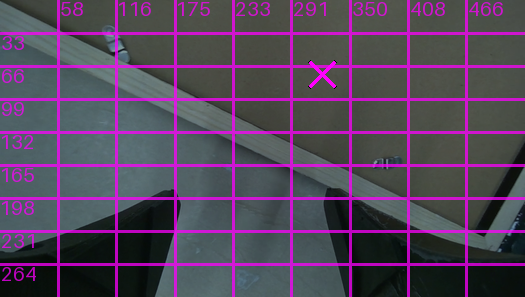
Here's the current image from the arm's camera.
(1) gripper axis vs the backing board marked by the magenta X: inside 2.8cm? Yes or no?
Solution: No.
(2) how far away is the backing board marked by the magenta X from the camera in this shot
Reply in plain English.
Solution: Somewhere near 17.4cm.
